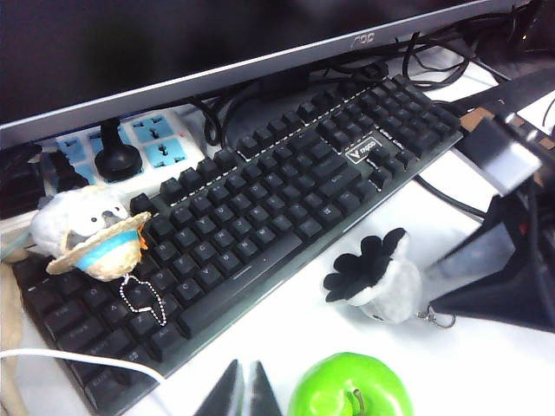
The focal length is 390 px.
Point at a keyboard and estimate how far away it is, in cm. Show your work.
Position in the image: (241, 220)
Opposite edges: (48, 344), (453, 115)
Apparent span = √((453 - 48)² + (344 - 115)²) = 465 px
True span ≈ 43.6 cm
Distance = focal length × true span / apparent span = 390 × 43.6 / 465 = 36.6 cm
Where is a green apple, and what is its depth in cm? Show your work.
Position in the image: (348, 385)
Opposite edges: (298, 384), (401, 384)
Apparent span = 401 - 298 = 103 px
True span ≈ 6.2 cm
Distance = focal length × true span / apparent span = 390 × 6.2 / 103 = 23.5 cm
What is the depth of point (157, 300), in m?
0.293
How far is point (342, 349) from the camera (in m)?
0.318
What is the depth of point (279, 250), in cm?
32.4
